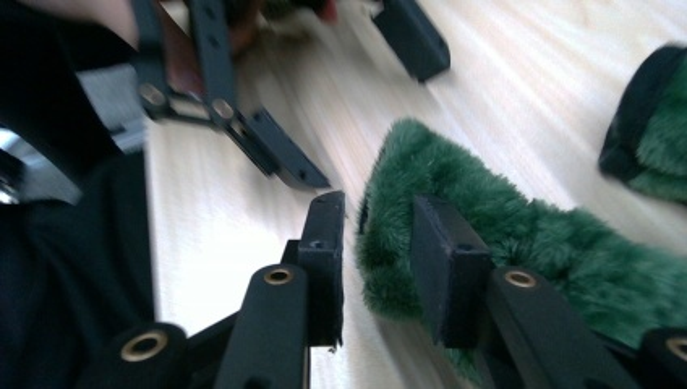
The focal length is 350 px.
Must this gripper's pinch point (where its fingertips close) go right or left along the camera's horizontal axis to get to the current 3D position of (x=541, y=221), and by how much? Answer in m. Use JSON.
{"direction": "right", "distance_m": 0.047}

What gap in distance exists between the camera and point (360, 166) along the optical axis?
0.160 meters

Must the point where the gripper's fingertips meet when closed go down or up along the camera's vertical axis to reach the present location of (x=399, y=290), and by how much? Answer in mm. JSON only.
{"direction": "down", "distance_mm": 19}

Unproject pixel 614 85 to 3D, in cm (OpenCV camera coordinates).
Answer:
(12.4, -5.0, 15.9)

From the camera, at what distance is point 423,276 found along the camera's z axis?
84 millimetres

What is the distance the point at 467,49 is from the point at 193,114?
0.142m

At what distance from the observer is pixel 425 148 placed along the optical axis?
11.5 centimetres

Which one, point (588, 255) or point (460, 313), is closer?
point (460, 313)

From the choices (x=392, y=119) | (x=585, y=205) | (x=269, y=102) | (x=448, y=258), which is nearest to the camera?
(x=448, y=258)

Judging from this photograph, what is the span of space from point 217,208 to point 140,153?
0.185 m

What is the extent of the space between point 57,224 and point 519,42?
322 mm

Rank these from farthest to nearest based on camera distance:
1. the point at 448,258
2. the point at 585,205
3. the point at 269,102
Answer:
the point at 269,102 → the point at 585,205 → the point at 448,258

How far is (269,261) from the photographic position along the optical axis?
0.471 feet

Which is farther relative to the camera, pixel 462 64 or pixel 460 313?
pixel 462 64

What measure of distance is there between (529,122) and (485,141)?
22 millimetres

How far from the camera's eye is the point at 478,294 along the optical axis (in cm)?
7.2

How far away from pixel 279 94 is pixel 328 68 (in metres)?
0.031

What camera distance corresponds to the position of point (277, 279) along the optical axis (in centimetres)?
7.0

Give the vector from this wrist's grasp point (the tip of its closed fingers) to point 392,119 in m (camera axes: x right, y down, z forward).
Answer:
(0.015, -0.043, 0.059)

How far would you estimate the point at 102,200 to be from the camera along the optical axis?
26.1 cm

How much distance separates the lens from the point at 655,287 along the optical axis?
0.289ft

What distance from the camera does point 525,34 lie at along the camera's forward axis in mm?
185

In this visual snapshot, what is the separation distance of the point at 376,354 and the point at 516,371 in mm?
63

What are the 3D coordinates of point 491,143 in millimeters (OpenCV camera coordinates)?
(65, -22, 155)

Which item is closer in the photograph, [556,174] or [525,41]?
[556,174]

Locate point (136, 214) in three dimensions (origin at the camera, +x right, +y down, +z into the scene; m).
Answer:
(-0.153, 0.015, 0.261)

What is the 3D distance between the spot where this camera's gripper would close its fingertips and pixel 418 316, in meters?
0.039
